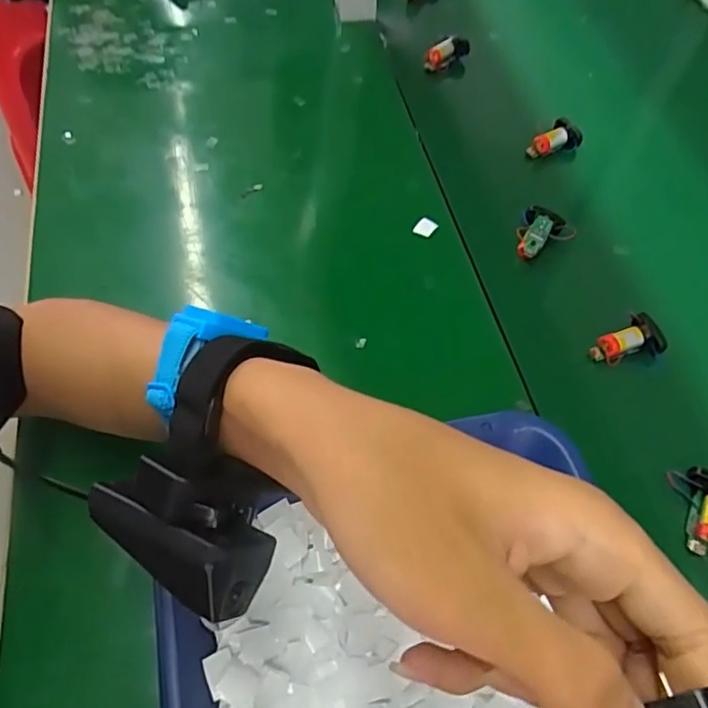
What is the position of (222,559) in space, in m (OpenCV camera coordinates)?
(-0.042, 0.065, 0.190)

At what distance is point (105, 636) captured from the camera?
0.32m

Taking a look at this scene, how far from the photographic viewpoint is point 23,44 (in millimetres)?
1133

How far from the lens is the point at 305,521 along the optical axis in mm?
355

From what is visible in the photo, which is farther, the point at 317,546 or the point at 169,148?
the point at 169,148

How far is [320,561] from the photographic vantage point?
1.127 feet

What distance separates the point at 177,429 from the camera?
216 millimetres

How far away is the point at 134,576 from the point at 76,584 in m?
0.03

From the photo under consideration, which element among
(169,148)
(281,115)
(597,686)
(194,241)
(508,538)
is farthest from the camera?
(281,115)

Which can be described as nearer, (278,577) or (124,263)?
(278,577)

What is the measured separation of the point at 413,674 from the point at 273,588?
166mm

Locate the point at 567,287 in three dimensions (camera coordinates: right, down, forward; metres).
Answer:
(0.184, -0.058, 0.513)

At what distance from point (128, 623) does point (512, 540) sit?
0.26 meters

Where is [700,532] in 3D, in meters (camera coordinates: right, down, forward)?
(0.213, 0.110, 0.366)

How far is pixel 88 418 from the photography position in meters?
0.32

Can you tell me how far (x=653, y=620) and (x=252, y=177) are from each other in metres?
0.46

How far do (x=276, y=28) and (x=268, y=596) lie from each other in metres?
0.60

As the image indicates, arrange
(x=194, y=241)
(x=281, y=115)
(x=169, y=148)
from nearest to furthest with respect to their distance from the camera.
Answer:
(x=194, y=241) → (x=169, y=148) → (x=281, y=115)

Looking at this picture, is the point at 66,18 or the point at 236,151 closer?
the point at 236,151

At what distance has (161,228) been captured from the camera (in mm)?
475

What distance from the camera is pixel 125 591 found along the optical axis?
13.00 inches

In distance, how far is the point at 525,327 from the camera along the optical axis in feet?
1.73

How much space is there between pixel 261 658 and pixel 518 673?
0.686ft
